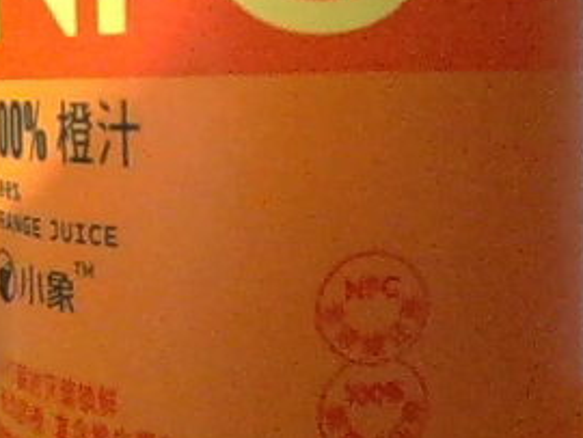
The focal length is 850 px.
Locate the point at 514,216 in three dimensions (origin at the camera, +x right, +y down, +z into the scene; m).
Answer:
(0.016, 0.000, 0.061)

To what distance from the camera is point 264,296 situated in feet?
0.183

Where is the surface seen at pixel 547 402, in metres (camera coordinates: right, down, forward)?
(0.019, 0.014, 0.066)

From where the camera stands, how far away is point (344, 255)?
2.19 inches

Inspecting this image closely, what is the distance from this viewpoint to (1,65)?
6.1cm

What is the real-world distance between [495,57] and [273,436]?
1.17 inches

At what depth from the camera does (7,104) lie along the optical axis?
61mm

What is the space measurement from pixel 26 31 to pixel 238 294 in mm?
23

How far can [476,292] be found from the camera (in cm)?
5.9

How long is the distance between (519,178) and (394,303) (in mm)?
13

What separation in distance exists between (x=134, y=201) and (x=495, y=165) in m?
0.025

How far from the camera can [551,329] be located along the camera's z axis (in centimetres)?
6.5

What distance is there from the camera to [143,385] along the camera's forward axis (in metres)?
0.058

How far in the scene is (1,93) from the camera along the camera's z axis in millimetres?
62

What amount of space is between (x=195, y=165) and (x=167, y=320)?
0.035 feet

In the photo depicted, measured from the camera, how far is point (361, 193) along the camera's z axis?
0.181 feet

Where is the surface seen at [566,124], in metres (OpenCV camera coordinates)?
(0.021, -0.007, 0.065)
